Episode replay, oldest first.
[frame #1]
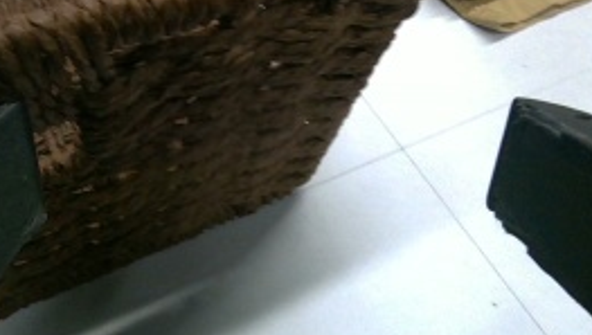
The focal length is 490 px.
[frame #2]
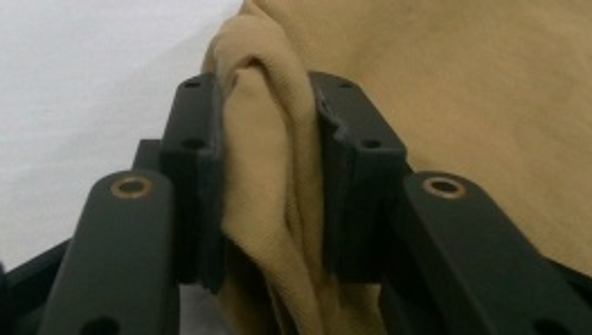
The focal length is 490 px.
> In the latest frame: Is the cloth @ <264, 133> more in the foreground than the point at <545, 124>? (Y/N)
Y
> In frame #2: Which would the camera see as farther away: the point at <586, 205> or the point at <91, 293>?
point at <586, 205>
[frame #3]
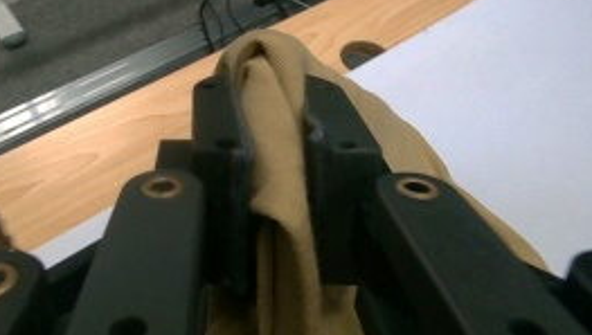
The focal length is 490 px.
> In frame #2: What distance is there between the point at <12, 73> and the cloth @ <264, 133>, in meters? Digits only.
0.065
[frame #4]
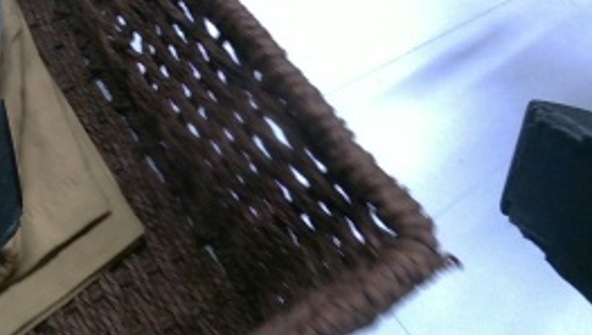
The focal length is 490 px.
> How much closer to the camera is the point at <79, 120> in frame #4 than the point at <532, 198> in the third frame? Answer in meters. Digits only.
0.147
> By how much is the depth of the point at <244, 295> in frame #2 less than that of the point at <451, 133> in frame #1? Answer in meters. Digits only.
0.159
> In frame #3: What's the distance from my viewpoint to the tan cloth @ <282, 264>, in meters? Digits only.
0.085
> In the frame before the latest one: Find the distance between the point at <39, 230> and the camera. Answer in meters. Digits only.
0.319
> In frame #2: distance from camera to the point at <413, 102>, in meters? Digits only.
0.112
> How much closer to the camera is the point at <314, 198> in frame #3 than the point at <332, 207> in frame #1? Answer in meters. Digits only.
0.120
